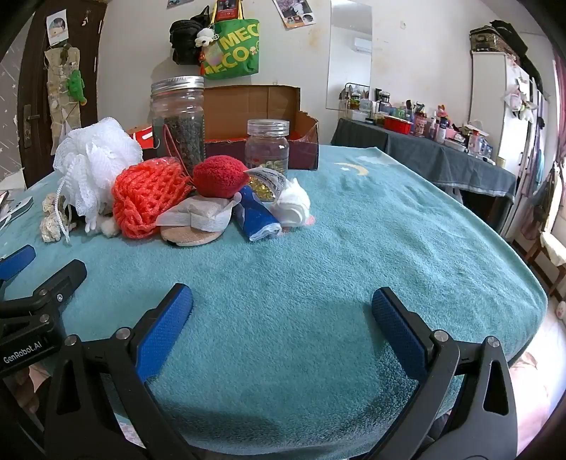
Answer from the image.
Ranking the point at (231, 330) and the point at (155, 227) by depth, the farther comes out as the point at (155, 227).
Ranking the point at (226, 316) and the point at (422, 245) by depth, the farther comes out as the point at (422, 245).
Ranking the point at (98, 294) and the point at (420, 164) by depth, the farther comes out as the point at (420, 164).
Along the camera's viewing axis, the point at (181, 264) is 12.8 cm out.
